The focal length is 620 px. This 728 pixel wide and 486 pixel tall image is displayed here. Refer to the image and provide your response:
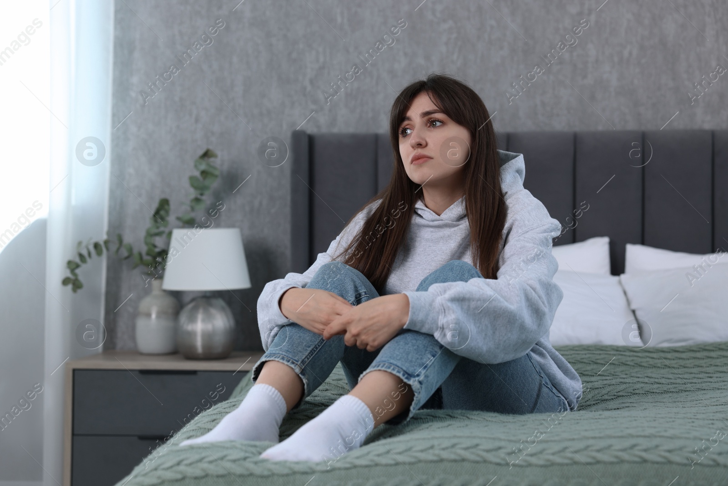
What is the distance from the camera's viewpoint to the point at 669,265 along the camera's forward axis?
211 centimetres

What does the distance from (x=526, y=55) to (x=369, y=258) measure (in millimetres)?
1503

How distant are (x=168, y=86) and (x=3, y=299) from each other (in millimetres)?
1066

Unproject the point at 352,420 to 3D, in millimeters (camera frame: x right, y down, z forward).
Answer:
(-16, 249, 868)

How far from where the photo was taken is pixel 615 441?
787 millimetres

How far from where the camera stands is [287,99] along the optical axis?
256cm

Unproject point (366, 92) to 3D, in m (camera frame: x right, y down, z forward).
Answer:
(0.01, -0.61, 2.53)

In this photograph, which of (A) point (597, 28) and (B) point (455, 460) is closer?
(B) point (455, 460)

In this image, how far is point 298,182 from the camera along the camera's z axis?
2.38m

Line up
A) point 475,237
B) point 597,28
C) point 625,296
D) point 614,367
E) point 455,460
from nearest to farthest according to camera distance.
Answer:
point 455,460 → point 475,237 → point 614,367 → point 625,296 → point 597,28

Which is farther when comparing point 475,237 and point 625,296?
point 625,296

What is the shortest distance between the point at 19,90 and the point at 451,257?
5.41 feet

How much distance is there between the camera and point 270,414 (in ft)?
3.05

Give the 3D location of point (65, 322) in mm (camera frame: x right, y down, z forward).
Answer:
(-1081, 288, 2242)

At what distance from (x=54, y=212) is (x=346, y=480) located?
1875mm

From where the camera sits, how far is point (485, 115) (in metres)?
1.41

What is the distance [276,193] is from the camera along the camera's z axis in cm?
259

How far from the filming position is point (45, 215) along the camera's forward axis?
7.30 feet

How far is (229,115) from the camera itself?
8.48ft

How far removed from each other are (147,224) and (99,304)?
0.38 meters

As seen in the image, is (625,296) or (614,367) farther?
(625,296)

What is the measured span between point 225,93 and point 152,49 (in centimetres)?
36

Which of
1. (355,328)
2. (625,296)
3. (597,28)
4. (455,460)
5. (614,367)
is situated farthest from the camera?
(597,28)
